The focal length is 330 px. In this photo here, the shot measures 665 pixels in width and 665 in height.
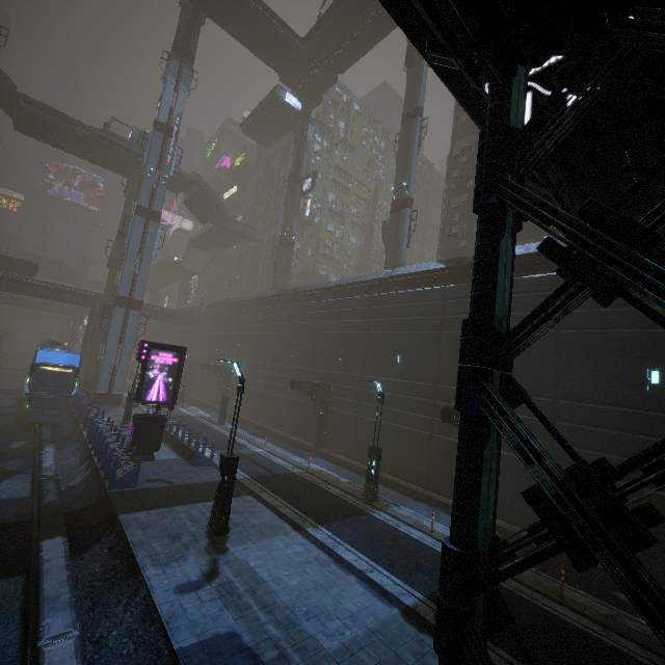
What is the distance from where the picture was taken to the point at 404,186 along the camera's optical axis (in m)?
30.2

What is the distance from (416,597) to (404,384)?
12834 mm

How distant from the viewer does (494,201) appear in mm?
4770

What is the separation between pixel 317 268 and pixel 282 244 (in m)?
18.2

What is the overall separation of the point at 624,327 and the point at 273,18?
43.5 meters

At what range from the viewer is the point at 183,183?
46781 millimetres

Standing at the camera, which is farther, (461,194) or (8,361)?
(8,361)

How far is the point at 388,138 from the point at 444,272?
6697cm

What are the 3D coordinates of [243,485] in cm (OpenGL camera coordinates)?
(-415, -716, -1553)

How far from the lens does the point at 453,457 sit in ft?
59.4

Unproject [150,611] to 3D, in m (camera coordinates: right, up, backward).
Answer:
(-4.14, -6.33, -7.55)

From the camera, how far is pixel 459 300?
19.3m

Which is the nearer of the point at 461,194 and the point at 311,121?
the point at 461,194

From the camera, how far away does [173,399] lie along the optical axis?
18.0 meters

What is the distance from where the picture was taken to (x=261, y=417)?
3328cm

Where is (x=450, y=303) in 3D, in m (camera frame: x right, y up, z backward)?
(7.00, 1.70, -19.73)

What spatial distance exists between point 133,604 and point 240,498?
6.16 metres

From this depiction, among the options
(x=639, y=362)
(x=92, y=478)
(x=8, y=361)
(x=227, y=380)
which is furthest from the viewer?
(x=8, y=361)

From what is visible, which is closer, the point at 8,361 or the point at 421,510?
the point at 421,510

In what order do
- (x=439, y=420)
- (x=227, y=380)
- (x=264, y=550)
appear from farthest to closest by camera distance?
1. (x=227, y=380)
2. (x=439, y=420)
3. (x=264, y=550)

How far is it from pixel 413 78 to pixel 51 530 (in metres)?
41.3

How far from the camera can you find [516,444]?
157 inches

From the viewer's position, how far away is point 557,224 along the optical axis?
4.18 m
